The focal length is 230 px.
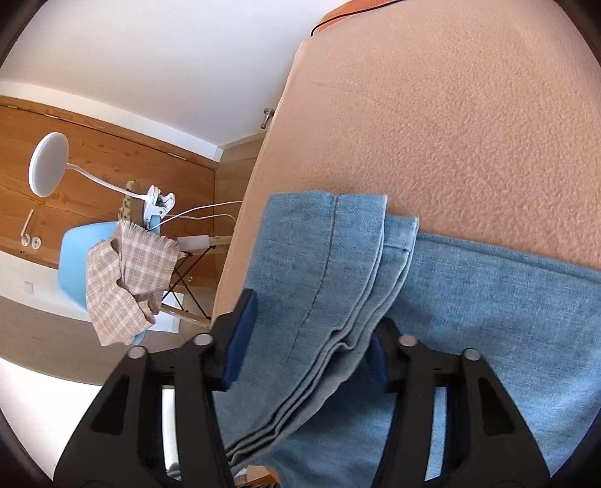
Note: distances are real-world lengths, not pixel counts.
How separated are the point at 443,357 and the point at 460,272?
0.137ft

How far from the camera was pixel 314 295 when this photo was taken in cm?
11.3

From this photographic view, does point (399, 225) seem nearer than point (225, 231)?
Yes

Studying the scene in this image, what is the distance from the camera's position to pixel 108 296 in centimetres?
37.5

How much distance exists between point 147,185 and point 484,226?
131.7 centimetres

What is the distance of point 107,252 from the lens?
1.265 feet

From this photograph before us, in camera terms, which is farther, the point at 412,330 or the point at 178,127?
the point at 178,127

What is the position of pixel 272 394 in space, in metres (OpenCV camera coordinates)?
(-0.015, 0.082, 0.101)

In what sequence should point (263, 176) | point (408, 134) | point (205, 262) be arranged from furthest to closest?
point (205, 262)
point (263, 176)
point (408, 134)

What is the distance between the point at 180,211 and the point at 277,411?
1229 mm

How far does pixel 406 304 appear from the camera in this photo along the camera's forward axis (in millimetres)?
102

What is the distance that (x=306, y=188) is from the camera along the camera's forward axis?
198 millimetres

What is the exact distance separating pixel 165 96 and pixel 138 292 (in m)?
0.794

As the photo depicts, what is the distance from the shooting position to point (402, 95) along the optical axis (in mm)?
136

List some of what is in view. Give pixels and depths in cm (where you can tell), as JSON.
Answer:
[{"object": "checked cloth", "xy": [128, 278], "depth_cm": 40.1}, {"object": "blue chair", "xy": [79, 255]}, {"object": "white clip lamp", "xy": [49, 163]}]

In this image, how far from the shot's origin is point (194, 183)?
1.229 metres

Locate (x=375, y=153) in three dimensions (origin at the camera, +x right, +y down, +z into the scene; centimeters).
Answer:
(5.3, -6.0, 15.1)

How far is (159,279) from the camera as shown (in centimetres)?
43.0
